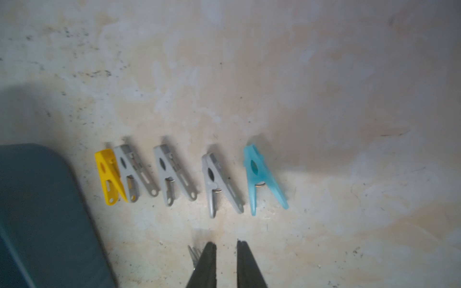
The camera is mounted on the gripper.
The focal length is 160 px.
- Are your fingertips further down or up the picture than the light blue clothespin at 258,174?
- down
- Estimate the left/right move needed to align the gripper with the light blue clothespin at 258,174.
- right: 2.3 cm
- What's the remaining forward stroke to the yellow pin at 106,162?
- 7.0 cm
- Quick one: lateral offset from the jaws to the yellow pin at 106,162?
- left: 11.7 cm
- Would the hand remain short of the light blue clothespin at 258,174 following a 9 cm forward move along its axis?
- no
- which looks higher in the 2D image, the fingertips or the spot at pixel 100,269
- the fingertips
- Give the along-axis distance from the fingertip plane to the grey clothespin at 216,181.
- 4.6 cm
